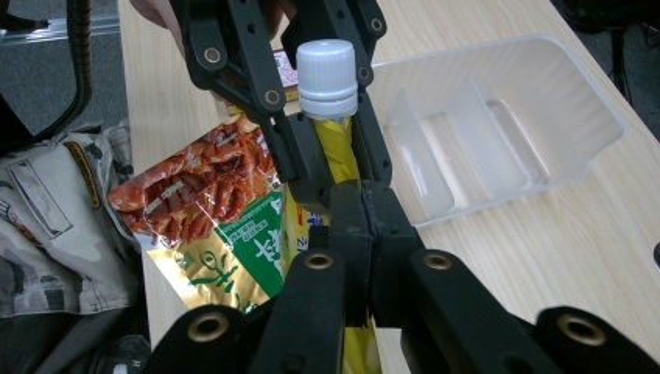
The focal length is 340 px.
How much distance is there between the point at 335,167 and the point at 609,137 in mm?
317

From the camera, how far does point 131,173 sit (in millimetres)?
369

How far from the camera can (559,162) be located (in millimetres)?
364

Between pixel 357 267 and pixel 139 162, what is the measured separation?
335mm

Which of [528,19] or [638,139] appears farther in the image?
[528,19]

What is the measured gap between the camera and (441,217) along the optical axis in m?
0.294

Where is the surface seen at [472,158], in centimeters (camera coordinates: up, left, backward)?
(3.3, -16.0, -37.5)

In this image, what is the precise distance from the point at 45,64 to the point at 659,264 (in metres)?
1.574

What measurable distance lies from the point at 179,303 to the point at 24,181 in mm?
201

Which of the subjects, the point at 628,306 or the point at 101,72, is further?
the point at 101,72

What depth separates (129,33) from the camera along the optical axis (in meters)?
0.412

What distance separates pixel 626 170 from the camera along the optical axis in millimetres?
390

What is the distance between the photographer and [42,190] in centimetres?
32.8

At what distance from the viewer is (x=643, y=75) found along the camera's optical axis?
4.374 feet

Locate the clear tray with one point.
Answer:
[498,123]

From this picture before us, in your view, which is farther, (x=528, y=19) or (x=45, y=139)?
(x=528, y=19)

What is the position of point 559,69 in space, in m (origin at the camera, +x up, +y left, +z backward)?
(0.121, -0.236, -0.341)

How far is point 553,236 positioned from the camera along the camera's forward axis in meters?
0.350
